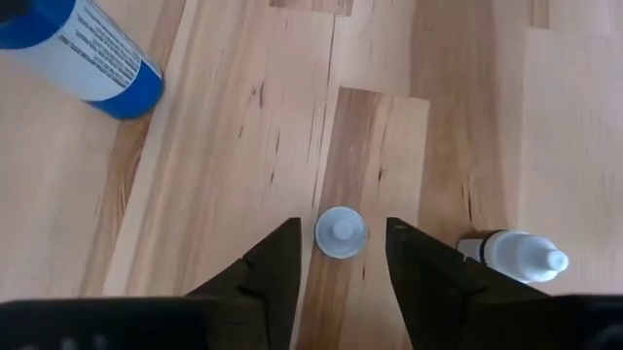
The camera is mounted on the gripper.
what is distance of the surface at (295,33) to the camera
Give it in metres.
Roughly 0.161m from the viewpoint.

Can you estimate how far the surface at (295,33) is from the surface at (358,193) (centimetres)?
It comes to 8.8cm.

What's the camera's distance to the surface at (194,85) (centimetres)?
Close to 15.6cm.

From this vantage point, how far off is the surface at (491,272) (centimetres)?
Around 6.7cm.

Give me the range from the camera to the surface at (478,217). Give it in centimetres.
Depth: 14.0cm.

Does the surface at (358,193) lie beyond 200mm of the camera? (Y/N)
N

